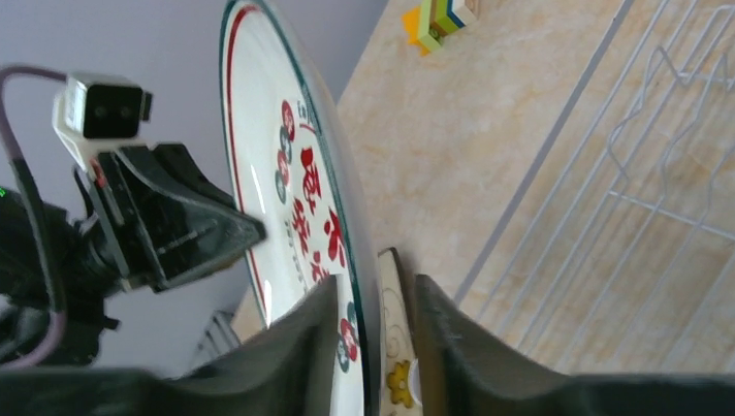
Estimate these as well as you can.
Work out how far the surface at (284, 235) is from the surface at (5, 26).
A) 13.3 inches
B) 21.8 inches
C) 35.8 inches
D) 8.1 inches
B)
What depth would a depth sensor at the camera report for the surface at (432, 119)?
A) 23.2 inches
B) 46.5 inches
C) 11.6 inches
A)
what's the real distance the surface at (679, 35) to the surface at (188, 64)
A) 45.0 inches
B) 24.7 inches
B)
